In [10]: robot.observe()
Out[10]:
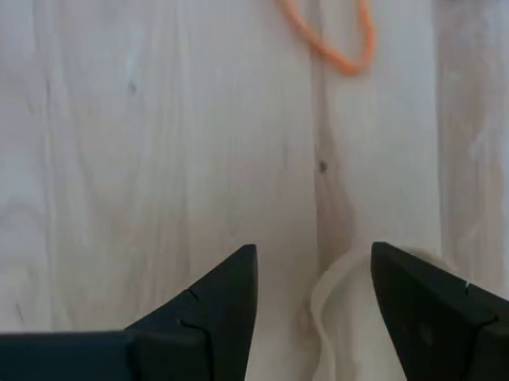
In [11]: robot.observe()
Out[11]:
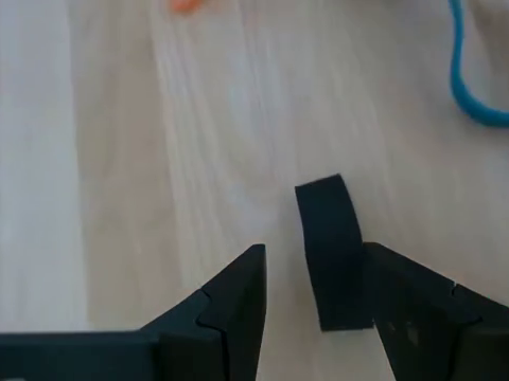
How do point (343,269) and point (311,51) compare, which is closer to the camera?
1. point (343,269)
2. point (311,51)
1
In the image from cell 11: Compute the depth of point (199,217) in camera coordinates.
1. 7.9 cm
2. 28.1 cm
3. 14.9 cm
3
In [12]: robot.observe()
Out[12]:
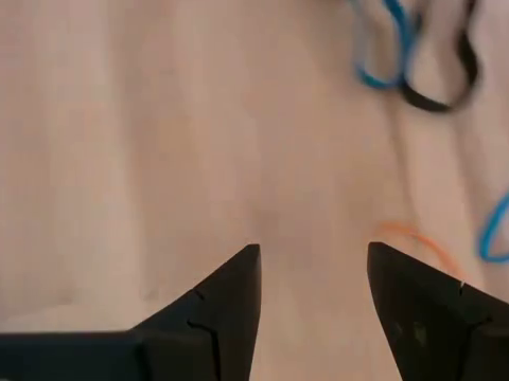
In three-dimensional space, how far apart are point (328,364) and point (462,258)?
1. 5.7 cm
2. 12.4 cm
2
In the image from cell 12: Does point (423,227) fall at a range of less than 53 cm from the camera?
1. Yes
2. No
1
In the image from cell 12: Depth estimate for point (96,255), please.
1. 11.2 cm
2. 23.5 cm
2
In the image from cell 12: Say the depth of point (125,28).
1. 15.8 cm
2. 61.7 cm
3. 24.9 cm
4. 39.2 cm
3
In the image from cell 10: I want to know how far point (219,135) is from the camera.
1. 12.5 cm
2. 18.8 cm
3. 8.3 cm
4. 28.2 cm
1
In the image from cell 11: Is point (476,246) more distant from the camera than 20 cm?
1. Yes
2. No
2
